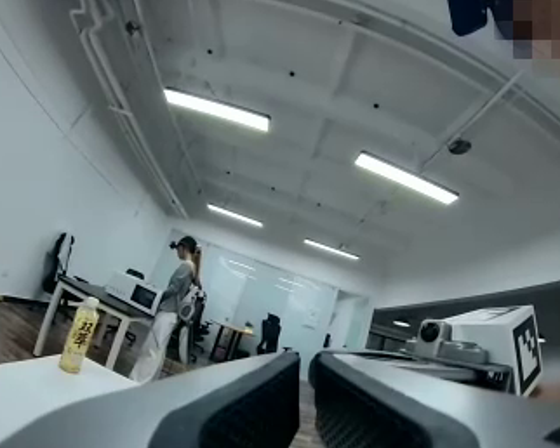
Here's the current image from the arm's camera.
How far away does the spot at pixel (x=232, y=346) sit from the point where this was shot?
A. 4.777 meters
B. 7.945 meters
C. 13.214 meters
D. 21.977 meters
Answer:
A
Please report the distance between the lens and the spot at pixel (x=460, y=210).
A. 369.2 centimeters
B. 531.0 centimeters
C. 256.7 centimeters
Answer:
A
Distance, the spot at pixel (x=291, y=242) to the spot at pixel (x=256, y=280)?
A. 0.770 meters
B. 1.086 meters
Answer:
B
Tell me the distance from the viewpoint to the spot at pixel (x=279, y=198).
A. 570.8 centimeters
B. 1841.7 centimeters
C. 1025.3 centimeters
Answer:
A
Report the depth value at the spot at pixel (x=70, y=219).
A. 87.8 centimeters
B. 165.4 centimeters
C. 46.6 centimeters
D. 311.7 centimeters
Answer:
D
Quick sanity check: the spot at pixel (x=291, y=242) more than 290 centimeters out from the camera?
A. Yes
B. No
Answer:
A
